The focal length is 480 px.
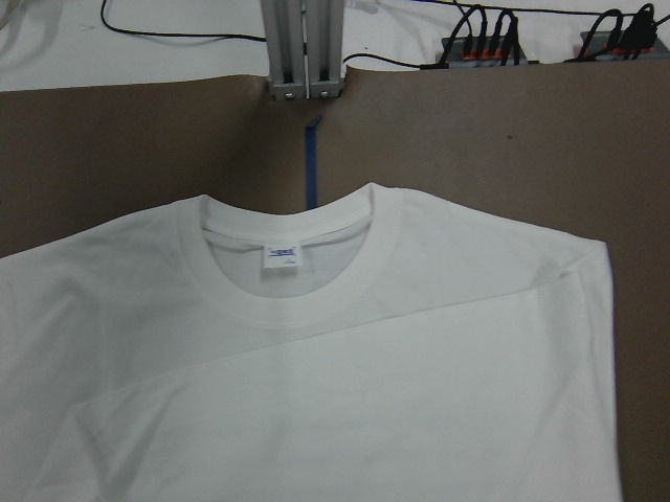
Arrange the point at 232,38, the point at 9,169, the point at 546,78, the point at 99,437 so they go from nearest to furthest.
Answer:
the point at 99,437
the point at 9,169
the point at 546,78
the point at 232,38

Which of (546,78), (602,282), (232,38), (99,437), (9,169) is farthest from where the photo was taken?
(232,38)

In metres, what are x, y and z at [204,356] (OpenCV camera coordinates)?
(-0.105, 0.085, 0.386)

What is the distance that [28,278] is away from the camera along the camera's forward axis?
1.329 feet

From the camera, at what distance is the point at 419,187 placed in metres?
0.434

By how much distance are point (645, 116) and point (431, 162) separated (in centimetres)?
21.3

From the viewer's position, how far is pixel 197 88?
46.5 centimetres

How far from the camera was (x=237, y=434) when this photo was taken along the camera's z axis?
1.204 feet

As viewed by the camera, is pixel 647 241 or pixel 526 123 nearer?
pixel 647 241

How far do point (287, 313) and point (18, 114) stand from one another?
1.055ft

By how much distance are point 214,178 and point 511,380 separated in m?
0.304

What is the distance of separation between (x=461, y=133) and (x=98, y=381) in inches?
14.83

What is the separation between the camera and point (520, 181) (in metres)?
0.437

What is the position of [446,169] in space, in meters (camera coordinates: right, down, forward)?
(0.100, -0.072, 0.440)

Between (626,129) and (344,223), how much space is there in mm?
283

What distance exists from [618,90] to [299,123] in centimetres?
31.0

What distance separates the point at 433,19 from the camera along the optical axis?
0.619m

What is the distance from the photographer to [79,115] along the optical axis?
455mm

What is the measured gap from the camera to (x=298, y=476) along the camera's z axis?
358mm

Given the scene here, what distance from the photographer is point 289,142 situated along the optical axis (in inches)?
17.61

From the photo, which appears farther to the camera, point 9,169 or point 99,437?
point 9,169

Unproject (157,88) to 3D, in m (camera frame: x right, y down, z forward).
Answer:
(-0.172, -0.155, 0.465)

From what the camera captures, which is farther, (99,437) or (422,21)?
(422,21)
